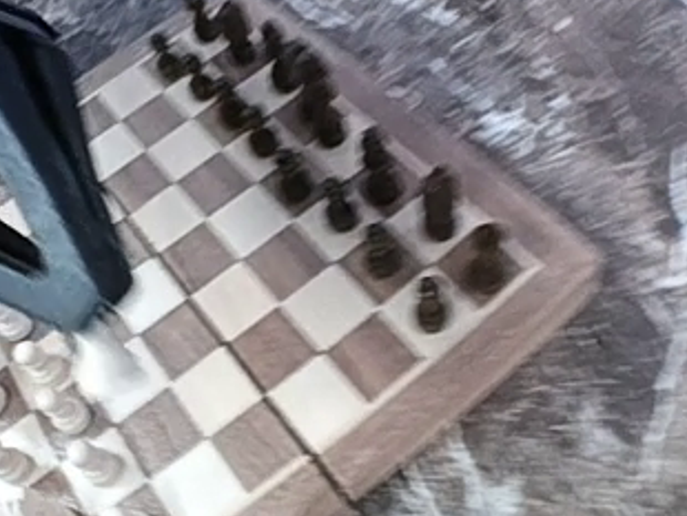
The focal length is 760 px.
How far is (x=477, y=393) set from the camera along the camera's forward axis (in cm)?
30.3

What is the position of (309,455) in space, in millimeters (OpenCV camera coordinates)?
(-12, 77, 291)

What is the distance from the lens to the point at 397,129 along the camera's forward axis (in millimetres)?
367

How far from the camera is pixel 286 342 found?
1.042 feet

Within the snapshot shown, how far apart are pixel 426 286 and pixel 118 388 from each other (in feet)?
0.455

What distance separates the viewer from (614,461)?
11.60 inches

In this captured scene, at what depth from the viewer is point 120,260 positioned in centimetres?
17.9

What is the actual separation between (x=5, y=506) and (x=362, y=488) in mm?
152

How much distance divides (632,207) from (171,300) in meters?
0.223

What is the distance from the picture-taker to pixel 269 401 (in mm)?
305

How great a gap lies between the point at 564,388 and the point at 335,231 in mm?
122

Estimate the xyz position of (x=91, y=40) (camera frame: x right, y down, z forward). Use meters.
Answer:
(-0.169, -0.148, 0.482)

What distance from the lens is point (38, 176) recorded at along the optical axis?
161 mm

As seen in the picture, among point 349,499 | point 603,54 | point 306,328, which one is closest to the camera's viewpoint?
point 349,499

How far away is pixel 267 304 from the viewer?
0.328 meters

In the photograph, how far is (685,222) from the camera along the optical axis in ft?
1.127

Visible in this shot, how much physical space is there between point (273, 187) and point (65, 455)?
0.157m

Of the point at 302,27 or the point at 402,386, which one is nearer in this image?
the point at 402,386

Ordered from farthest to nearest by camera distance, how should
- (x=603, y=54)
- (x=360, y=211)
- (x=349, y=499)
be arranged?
1. (x=603, y=54)
2. (x=360, y=211)
3. (x=349, y=499)

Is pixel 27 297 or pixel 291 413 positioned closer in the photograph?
pixel 27 297

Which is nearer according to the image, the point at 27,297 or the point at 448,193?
the point at 27,297

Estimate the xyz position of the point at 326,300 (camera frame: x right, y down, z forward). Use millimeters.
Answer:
(-7, 18, 325)

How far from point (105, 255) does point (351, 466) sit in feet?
0.494
